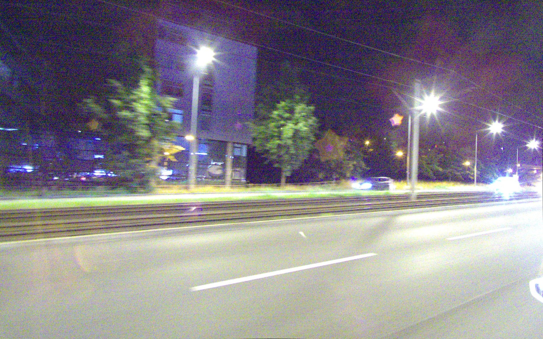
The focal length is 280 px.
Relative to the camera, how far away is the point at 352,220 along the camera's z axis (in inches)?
332

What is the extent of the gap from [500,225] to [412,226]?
279cm

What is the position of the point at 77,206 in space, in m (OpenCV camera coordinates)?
(-7.35, 1.27, 10.40)

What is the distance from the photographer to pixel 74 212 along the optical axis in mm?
9144

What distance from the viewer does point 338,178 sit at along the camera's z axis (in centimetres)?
4329

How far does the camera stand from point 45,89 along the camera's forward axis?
5030 cm

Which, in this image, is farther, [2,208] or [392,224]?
[2,208]

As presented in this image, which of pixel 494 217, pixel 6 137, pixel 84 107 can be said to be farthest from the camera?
pixel 6 137

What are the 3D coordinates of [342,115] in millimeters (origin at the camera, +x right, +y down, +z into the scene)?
(11332, -8963, 46010)

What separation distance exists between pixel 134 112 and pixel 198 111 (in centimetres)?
1653

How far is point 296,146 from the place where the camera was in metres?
32.9

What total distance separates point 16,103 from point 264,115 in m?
36.2

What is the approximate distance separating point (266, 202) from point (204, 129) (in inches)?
1098

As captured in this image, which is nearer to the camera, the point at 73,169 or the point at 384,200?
the point at 384,200

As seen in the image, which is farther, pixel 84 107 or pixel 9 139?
pixel 9 139

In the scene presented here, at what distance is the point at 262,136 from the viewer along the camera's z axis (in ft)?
105

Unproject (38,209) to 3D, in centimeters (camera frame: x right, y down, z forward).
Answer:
(-833, 129, 986)

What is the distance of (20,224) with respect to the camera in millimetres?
6973

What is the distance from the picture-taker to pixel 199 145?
4381 centimetres

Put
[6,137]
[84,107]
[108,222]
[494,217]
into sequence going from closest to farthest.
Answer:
1. [108,222]
2. [494,217]
3. [84,107]
4. [6,137]

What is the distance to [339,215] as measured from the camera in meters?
9.05

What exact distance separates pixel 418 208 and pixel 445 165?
197 ft

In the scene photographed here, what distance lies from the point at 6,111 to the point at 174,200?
3735 cm
